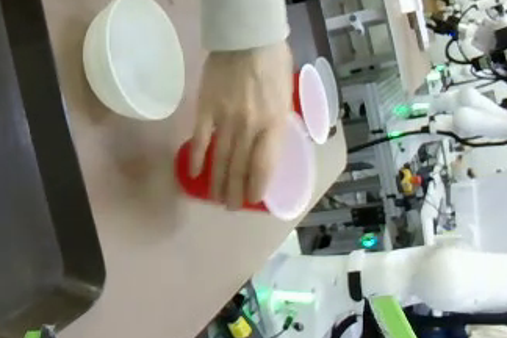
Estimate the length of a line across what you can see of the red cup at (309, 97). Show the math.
True size: about 9.3 cm
Endpoints: (305, 64), (316, 142)
Apparent size = sqrt((316 - 305)^2 + (142 - 64)^2) = 79 px
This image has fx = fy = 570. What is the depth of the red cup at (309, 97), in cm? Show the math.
Distance = focal length * true size / apparent size = 570 * 9.3 / 79 = 67.1 cm
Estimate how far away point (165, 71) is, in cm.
50.6
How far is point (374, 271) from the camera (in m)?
1.025
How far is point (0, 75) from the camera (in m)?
0.395
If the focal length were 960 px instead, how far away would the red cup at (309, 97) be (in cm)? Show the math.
Distance = focal length * true size / apparent size = 960 * 9.3 / 79 = 113.0 cm
